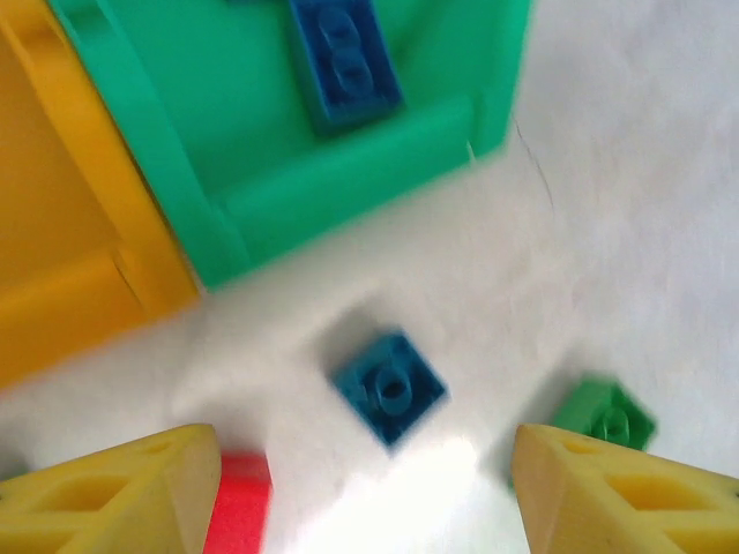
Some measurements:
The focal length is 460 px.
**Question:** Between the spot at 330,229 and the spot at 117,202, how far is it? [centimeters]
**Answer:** About 7cm.

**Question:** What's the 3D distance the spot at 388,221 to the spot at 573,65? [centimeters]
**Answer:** ~13cm

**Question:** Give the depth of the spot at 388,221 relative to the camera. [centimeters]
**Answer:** The depth is 19cm.

